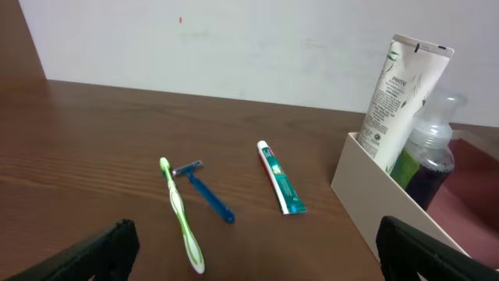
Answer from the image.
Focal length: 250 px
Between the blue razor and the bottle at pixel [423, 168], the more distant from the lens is the blue razor.
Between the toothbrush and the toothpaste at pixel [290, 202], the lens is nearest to the toothbrush.
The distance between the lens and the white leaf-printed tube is 9.7 inches.
